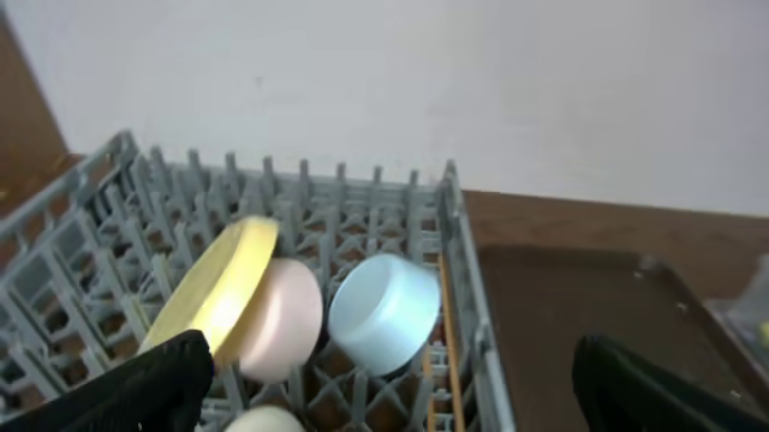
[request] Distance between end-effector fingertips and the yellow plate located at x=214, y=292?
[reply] Approx. 8.8 inches.
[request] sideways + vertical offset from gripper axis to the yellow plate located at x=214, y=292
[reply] 4.9 inches to the left, then 3.9 inches down.
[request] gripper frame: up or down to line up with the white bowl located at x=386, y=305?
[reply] Down.
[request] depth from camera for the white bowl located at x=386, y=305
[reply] Approx. 13.3 inches.
